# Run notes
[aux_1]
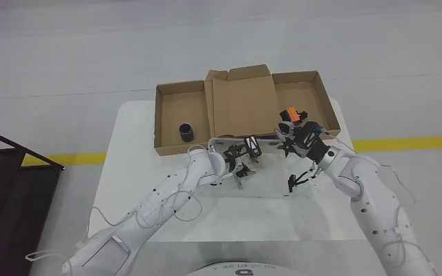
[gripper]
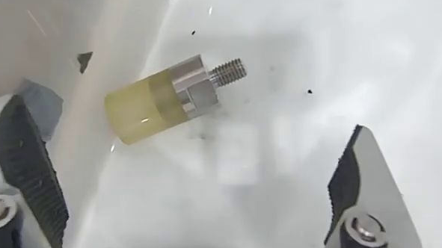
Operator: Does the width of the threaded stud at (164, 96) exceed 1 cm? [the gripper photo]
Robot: Yep
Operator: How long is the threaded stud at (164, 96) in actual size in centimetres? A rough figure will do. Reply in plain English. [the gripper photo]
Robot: The longest visible dimension of the threaded stud at (164, 96) is 6 cm.
